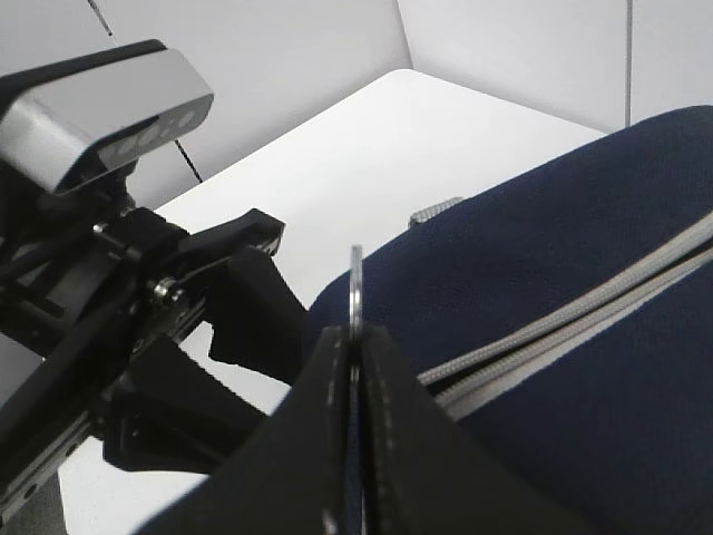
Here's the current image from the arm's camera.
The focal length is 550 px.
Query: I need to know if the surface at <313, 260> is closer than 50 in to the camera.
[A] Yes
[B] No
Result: [A]
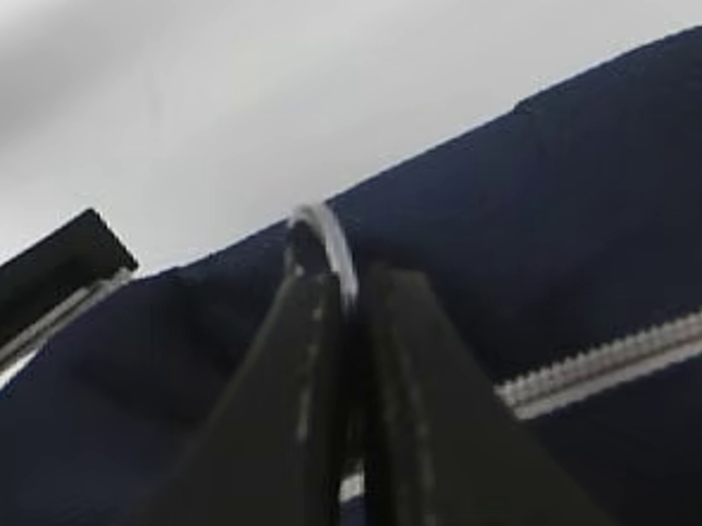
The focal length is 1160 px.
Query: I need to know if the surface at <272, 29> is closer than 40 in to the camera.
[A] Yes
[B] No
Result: [A]
